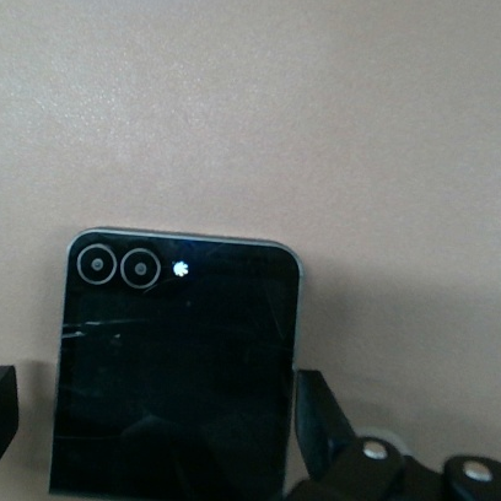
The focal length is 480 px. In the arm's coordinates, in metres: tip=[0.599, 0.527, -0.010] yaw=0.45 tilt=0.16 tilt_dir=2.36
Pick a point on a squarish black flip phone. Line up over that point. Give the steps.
Squarish black flip phone: at (177, 366)
Going straight down, the gripper lands at: (160, 381)
Offset right in the image ~ 0.007 m
Offset up in the image ~ 0.011 m
Image right, in the arm's axes = (cos(yaw), sin(yaw)) = (cos(0.45), sin(0.45)) = (0.900, 0.435)
Image up, in the arm's axes = (-sin(yaw), cos(yaw)) = (-0.435, 0.900)
Move = offset right * image right + offset up * image up = 0.007 * (0.900, 0.435) + 0.011 * (-0.435, 0.900) = (0.002, 0.013) m
New position = tip + move = (0.599, 0.527) + (0.002, 0.013) = (0.601, 0.540) m
Distance to move = sqrt(0.002**2 + 0.013**2) = 0.013 m
Lined up before the move (within 0.02 m)? 0.013 < 0.02, so yes
